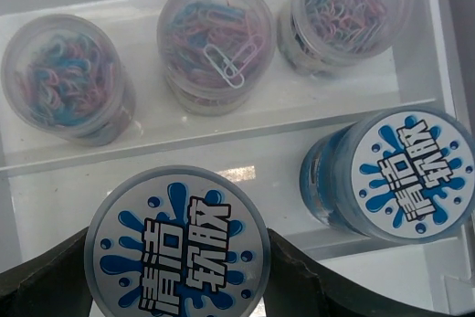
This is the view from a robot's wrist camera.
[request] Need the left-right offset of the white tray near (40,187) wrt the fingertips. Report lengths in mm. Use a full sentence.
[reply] I need to move sideways to line up with the white tray near (40,187), and the move is 93 millimetres left.
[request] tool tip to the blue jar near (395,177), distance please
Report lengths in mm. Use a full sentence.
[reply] The gap between the jaw tips and the blue jar near (395,177) is about 102 millimetres.
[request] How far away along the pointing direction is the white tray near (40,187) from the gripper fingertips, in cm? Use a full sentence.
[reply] The forward offset of the white tray near (40,187) from the gripper's fingertips along the approach axis is 6.6 centimetres.
